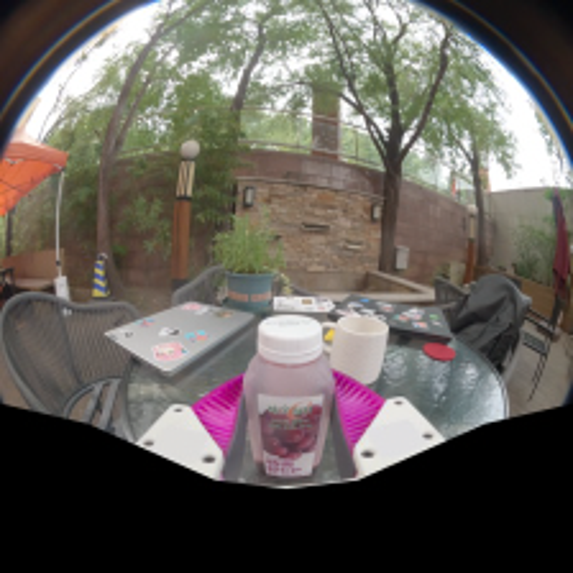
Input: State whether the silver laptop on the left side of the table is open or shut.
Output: The silver laptop is shut.
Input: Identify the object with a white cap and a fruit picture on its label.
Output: It is a plastic bottle of a pinkish-purple drink.
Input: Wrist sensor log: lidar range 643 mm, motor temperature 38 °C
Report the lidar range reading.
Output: 643 mm
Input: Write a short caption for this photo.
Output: A gripper holds a drink bottle over a glass patio table with laptops, a mug and a plant.
Input: The laptop seen at (180, 336) and the spot at pixel (193, 200): how much farther off is the second one? Answer in m. Just the number.
Output: 2.13
